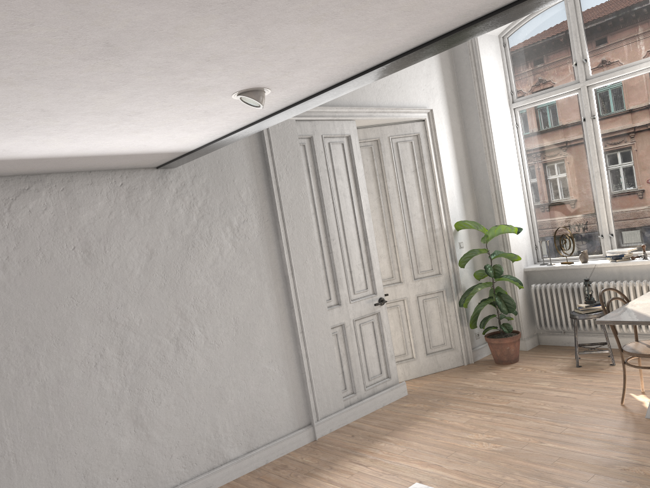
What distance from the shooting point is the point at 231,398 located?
445 cm

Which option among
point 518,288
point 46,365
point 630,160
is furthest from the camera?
point 518,288

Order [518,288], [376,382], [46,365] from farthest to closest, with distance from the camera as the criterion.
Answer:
[518,288]
[376,382]
[46,365]

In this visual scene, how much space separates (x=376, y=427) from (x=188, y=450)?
5.45ft

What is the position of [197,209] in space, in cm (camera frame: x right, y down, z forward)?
(-99, -31, 439)

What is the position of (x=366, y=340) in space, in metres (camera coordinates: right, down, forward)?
(0.41, 0.90, 5.50)

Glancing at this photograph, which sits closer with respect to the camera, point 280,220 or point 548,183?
point 280,220

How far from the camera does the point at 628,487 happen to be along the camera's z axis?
332 centimetres

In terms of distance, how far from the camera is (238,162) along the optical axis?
4.67 metres

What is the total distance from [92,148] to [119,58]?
1.46m

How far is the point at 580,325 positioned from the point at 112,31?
5.86 m

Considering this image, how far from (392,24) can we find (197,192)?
2757mm

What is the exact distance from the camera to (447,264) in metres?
6.37

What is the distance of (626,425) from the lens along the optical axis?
4.15m

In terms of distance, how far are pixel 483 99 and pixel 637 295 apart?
8.86ft

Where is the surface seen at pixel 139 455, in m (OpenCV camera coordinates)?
(-1.30, 1.45, 3.94)

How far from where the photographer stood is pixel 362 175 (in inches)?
222

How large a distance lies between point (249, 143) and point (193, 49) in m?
2.89

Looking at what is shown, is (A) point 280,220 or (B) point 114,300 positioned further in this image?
(A) point 280,220

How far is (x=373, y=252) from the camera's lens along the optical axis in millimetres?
5635

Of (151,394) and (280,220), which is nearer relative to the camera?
(151,394)

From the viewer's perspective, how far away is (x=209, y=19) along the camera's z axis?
1648 millimetres

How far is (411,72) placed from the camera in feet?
20.4
